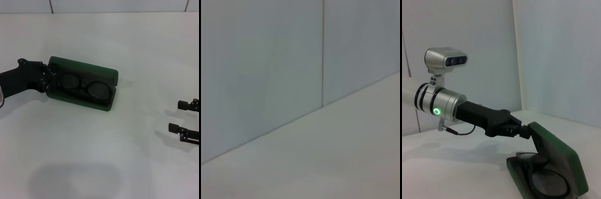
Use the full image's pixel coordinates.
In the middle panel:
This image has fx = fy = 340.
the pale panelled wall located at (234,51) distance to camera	41 centimeters.
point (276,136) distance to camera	49 centimeters.
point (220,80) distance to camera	40 centimeters.
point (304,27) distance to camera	50 centimeters.
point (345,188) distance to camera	37 centimeters.
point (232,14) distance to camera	39 centimeters.
